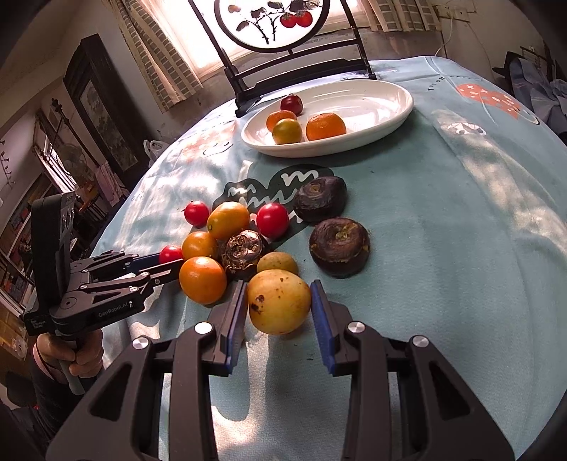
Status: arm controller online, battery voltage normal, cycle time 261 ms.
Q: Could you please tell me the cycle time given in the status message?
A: The reported cycle time is 261 ms.
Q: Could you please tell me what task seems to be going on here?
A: A black gripper seems to be picking up or handling a round yellow fruit.
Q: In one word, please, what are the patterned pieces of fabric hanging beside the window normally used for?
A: Shading
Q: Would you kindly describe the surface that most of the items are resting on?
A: They are on a table covered with a light blue-green cloth.
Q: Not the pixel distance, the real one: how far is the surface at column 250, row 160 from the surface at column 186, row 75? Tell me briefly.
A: That's roughly 113.6 cm.
